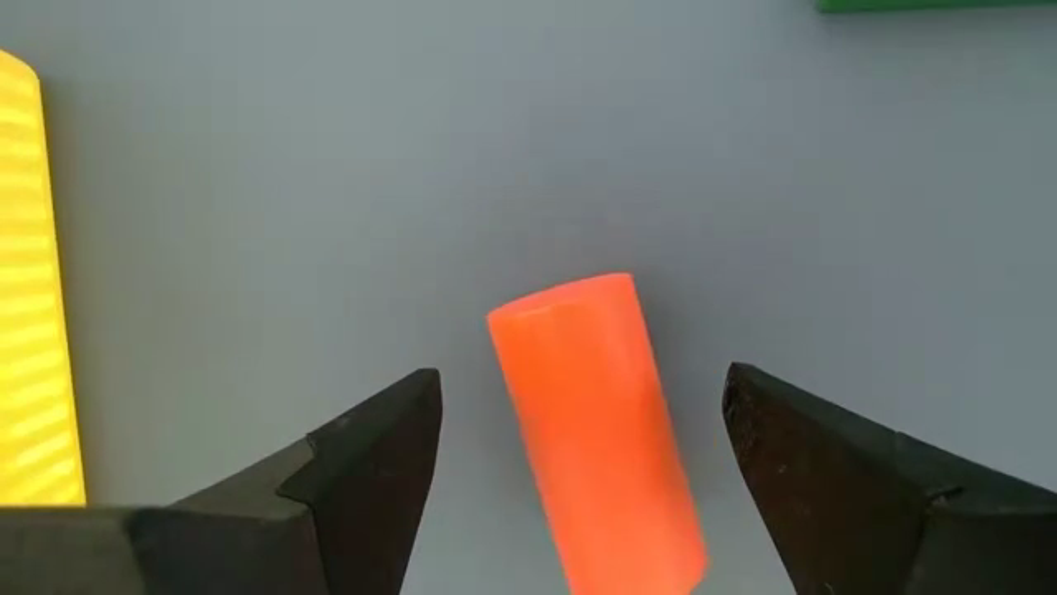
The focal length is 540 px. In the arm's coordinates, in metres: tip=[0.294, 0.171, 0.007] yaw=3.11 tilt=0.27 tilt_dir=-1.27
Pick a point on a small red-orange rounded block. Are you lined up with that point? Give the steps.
Small red-orange rounded block: at (598, 433)
Where the gripper would land: (582, 395)
Error right in the picture ~ 0.003 m
Error up in the picture ~ -0.004 m
Picture right, in the arm's axes = (cos(yaw), sin(yaw)) = (cos(3.11), sin(3.11)) = (-1.000, 0.032)
Picture up, in the arm's axes = (-sin(yaw), cos(yaw)) = (-0.032, -1.000)
Move = error right * picture right + error up * picture up = 0.003 * (-1.000, 0.032) + (-0.004) * (-0.032, -1.000) = (-0.003, 0.004) m
New position = tip + move = (0.294, 0.171) + (-0.003, 0.004) = (0.291, 0.175) m
Length of the move = sqrt((-0.003)**2 + 0.004**2) = 0.005 m
Lined up (within 0.02 m)? 0.005 < 0.02, so yes
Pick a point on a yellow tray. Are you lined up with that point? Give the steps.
Yellow tray: at (37, 281)
Where the gripper would land: (582, 395)
Error right in the picture ~ -0.134 m
Error up in the picture ~ 0.023 m
Picture right, in the arm's axes = (cos(yaw), sin(yaw)) = (cos(3.11), sin(3.11)) = (-1.000, 0.032)
Picture up, in the arm's axes = (-sin(yaw), cos(yaw)) = (-0.032, -1.000)
Move = error right * picture right + error up * picture up = -0.134 * (-1.000, 0.032) + 0.023 * (-0.032, -1.000) = (0.133, -0.027) m
New position = tip + move = (0.294, 0.171) + (0.133, -0.027) = (0.427, 0.144) m
Length of the move = sqrt(0.133**2 + (-0.027)**2) = 0.136 m
Lined up (within 0.02 m)? 0.136 >= 0.02, so no
